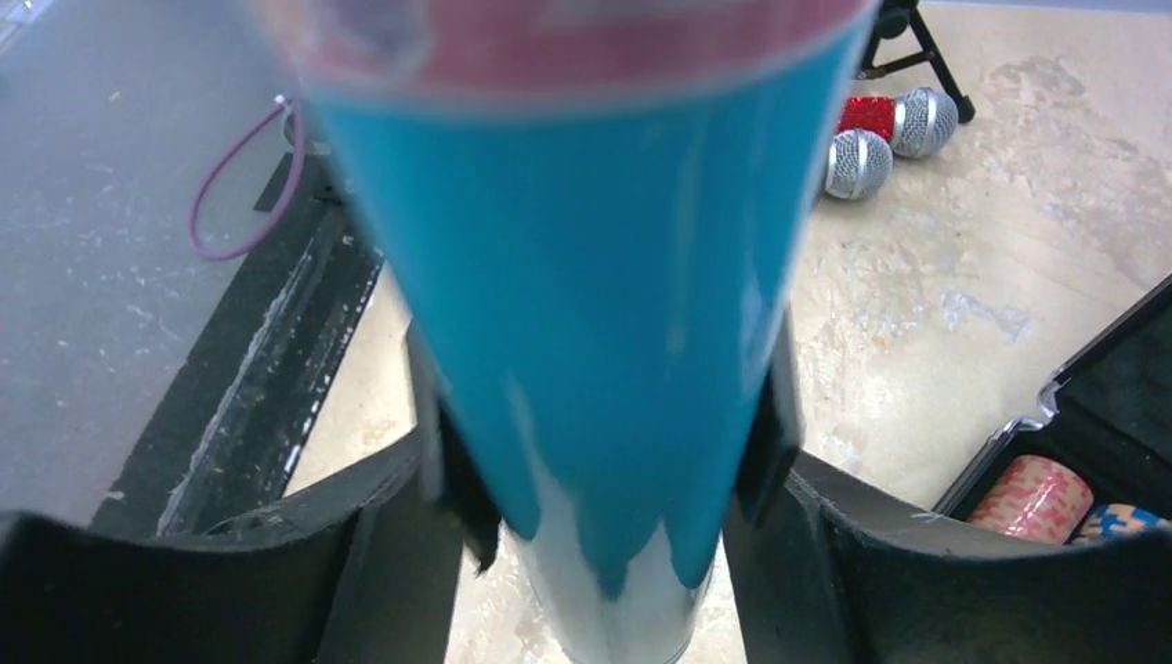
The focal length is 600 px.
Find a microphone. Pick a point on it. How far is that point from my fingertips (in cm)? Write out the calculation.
Where the fingertips would meet: at (589, 446), depth ≈ 14.8 cm
Microphone: at (860, 162), depth ≈ 43.0 cm
Ahead = object depth − fingertip depth = 43.0 − 14.8 = 28.2 cm
Right of the fingertips ≈ 19.1 cm
Down from the fingertips ≈ -15.4 cm
Distance = √(ahead² + right² + down²) = √(28.2² + 19.1² + (-15.4)²) = 37.4 cm
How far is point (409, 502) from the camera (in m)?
0.10
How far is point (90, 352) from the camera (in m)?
0.44
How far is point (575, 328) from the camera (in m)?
0.07
